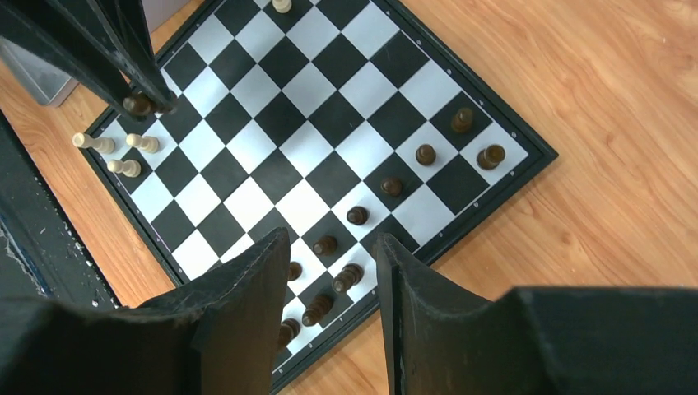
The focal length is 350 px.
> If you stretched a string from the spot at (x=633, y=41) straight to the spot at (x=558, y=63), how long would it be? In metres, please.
0.054 metres
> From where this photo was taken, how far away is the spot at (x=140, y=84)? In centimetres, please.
19.3 centimetres
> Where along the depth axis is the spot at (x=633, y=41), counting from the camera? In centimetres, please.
27.1 centimetres
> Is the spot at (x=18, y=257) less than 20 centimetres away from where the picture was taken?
nope
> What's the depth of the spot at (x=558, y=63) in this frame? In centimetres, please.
28.2 centimetres
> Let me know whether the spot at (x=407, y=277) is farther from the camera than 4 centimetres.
yep
